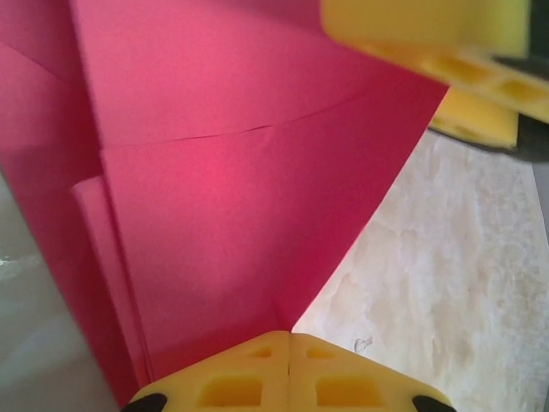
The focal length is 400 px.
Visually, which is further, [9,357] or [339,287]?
[339,287]

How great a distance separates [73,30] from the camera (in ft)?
0.298

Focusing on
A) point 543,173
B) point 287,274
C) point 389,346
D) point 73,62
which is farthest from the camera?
point 543,173

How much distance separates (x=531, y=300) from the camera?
39.3 cm

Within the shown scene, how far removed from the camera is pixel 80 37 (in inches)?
3.58

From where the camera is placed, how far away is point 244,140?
118 millimetres

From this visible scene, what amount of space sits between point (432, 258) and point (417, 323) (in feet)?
0.139

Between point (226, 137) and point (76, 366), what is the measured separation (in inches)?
2.67

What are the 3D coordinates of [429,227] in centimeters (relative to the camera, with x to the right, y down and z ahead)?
(9.2, 1.3, 23.3)

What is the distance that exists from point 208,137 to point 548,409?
45.9cm

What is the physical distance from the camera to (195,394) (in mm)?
65

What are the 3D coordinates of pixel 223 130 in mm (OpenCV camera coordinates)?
(-14, -21, 113)

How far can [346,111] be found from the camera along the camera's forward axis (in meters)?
0.133

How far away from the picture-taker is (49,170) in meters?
0.088

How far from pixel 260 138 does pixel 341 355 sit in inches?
2.73

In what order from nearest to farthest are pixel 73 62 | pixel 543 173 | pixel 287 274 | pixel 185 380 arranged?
pixel 185 380
pixel 73 62
pixel 287 274
pixel 543 173

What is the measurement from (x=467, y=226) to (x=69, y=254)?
0.874 ft

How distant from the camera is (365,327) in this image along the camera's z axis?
171 mm

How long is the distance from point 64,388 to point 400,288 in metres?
0.155

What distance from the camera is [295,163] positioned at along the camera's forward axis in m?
0.127

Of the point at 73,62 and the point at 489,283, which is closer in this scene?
the point at 73,62

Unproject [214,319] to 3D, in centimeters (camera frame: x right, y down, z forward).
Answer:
(-1.5, 2.9, 10.3)

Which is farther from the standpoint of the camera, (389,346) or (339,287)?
(389,346)
